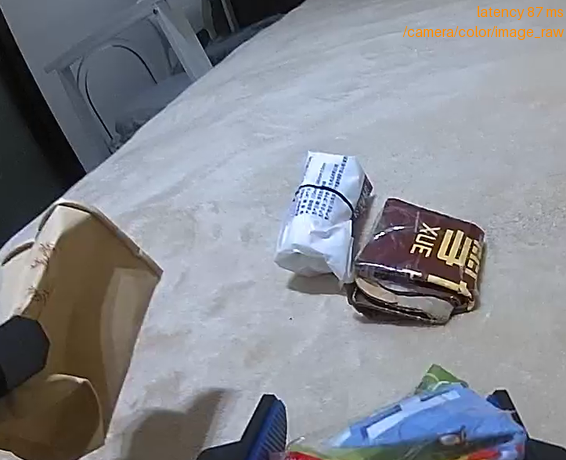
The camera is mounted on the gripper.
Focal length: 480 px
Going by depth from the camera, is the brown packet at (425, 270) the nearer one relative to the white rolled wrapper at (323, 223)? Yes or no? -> Yes.
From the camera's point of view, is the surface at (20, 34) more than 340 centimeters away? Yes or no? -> No.
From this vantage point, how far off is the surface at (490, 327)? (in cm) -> It's about 18.5 centimeters away.
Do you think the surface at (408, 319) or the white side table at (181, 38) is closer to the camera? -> Looks like the surface at (408, 319).
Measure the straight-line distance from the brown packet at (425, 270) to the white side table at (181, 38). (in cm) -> It's about 111.4 centimeters.
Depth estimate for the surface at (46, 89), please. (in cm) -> Approximately 171.7 centimeters.
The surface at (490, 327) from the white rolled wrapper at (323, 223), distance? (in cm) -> Estimated: 10.3 centimeters.
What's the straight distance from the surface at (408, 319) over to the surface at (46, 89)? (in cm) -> Roughly 192.4 centimeters.
